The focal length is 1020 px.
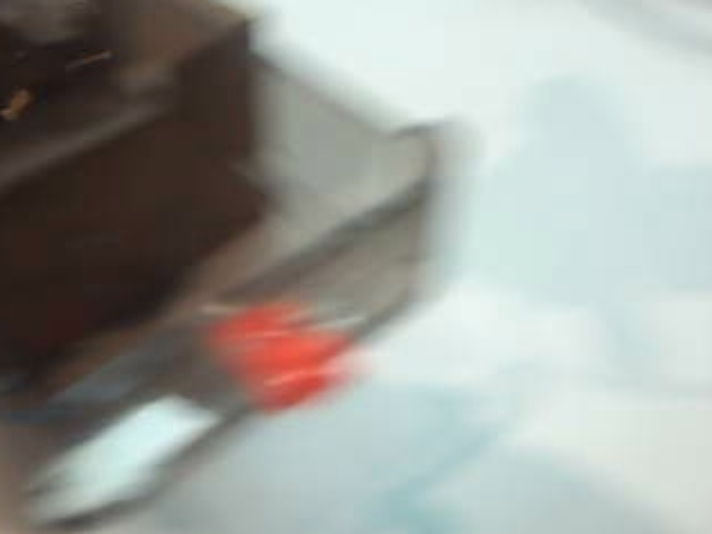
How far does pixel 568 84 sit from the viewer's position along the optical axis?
0.52 meters

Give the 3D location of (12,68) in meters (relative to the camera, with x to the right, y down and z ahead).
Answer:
(-0.103, -0.060, 0.307)

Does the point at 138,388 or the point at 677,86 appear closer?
the point at 138,388

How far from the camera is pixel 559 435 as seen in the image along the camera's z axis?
0.36 m

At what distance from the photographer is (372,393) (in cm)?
37.0

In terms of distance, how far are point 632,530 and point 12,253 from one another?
220 millimetres

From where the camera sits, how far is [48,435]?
0.24 metres

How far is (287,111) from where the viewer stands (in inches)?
15.49

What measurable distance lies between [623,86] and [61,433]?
37.0 cm

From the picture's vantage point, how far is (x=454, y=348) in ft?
1.27

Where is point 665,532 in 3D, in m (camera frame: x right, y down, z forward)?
(0.098, 0.085, 0.330)

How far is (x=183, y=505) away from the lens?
0.33 metres

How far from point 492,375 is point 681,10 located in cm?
29.1

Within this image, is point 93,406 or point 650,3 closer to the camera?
point 93,406

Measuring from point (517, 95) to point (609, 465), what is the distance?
8.77 inches

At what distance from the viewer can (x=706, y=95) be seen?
520 mm

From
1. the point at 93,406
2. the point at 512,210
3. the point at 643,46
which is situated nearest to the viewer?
the point at 93,406

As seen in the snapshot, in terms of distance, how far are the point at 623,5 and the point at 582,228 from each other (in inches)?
7.55

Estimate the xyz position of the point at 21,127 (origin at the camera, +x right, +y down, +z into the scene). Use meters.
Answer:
(-0.104, -0.044, 0.318)

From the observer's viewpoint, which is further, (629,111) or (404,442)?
(629,111)

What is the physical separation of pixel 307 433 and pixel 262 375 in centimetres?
12.7

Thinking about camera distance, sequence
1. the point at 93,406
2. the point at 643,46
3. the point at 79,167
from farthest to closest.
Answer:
the point at 643,46 > the point at 79,167 > the point at 93,406

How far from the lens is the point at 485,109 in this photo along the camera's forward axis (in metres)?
0.51
